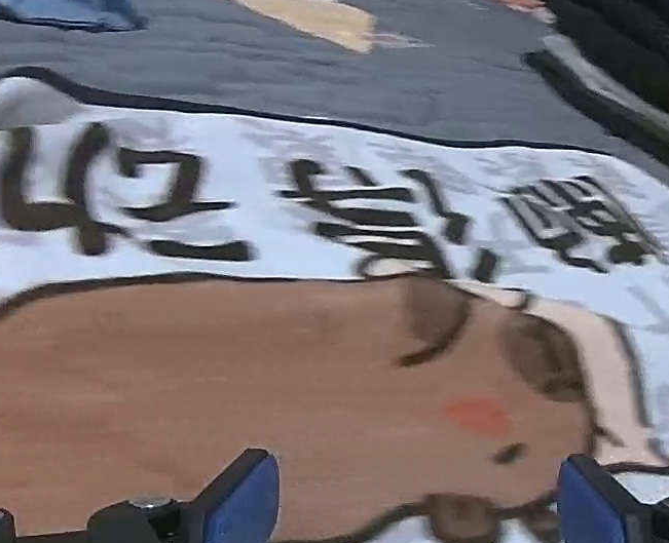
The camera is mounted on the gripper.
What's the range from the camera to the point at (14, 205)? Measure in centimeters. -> 36.1 centimeters from the camera.
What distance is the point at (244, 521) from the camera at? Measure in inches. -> The point at (244, 521) sits about 4.7 inches away.
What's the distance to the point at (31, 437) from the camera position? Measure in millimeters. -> The depth is 263 millimeters.
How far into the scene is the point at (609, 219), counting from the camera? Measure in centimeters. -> It's about 59.8 centimeters away.
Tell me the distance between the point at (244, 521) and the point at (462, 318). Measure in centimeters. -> It comes to 29.6 centimeters.
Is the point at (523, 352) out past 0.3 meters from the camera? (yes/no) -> yes
